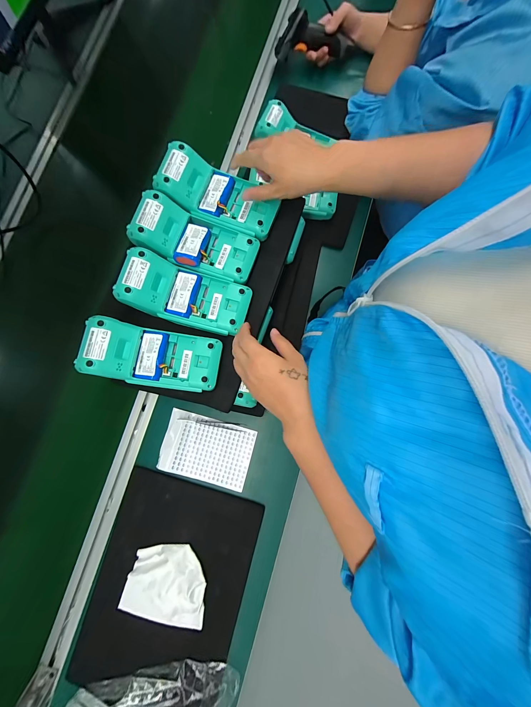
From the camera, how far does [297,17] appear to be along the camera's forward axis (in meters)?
0.537

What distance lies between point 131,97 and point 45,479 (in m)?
1.422

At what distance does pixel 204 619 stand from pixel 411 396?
0.535 meters

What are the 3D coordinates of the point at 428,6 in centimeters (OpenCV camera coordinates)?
(22.7, -48.5, 37.9)

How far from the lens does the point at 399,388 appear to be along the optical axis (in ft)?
0.546

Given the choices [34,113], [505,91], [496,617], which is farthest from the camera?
[34,113]

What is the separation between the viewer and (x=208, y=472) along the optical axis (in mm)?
499

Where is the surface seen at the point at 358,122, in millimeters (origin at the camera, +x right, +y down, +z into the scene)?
(171, -424, 499)

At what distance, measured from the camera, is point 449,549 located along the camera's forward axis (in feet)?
0.468

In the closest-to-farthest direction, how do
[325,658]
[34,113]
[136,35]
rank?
1. [34,113]
2. [136,35]
3. [325,658]

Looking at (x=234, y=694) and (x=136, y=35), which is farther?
(x=136, y=35)

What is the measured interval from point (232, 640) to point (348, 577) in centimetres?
29.9

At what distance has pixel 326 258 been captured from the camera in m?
0.613

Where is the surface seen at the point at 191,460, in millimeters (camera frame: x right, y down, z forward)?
(-136, 197, 500)

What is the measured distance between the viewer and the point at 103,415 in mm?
1254

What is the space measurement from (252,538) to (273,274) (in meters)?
0.445

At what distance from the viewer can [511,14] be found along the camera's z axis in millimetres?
310

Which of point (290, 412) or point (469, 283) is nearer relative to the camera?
point (469, 283)

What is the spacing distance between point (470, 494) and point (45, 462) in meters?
1.376

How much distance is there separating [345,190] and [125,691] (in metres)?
0.798

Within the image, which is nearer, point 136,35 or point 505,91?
point 505,91

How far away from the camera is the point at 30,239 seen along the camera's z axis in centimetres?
64.5

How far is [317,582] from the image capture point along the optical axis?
195.4 centimetres
